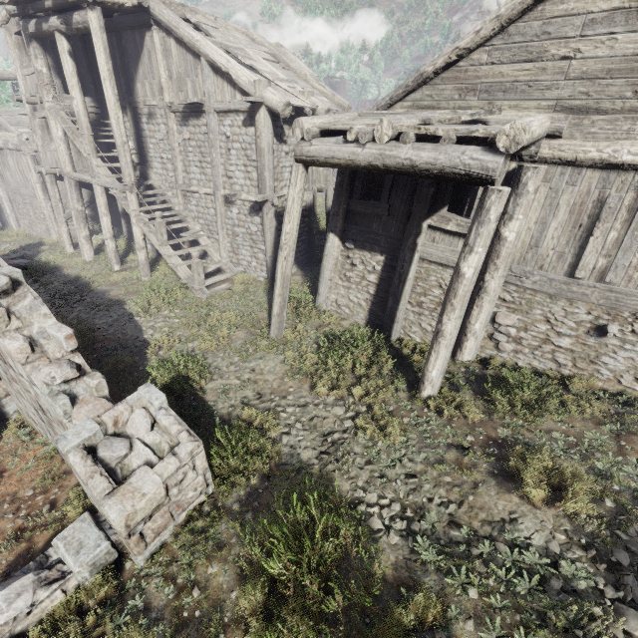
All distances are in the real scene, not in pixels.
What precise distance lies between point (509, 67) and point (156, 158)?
13548mm

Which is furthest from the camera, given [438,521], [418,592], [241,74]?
[241,74]

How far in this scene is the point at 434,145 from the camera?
5.74 metres

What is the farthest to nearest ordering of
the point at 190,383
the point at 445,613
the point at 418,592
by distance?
the point at 190,383 > the point at 418,592 > the point at 445,613

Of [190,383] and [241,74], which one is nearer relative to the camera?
[190,383]

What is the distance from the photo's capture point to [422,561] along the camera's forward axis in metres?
4.07

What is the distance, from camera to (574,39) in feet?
18.6

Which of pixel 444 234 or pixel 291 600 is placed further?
pixel 444 234

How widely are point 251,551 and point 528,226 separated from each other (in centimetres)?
786

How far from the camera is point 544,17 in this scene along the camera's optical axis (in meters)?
5.79

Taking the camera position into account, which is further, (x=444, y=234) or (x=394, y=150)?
(x=444, y=234)

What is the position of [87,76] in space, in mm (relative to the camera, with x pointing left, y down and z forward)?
(10024, -10499, 13797)

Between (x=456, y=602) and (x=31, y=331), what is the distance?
7.15 m

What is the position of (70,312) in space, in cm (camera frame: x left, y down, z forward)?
(912, -24, 1170)

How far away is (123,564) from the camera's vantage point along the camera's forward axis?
4.47 m

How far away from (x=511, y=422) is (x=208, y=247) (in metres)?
12.5

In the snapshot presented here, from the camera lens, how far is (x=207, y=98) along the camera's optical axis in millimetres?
11297

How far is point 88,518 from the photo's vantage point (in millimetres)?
4570

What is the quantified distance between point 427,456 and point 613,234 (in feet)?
17.9

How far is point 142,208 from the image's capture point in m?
12.7

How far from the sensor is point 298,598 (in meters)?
3.67

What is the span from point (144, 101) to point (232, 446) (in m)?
13.9

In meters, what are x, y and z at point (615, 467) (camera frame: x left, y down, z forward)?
(-4.58, 2.28, 4.92)
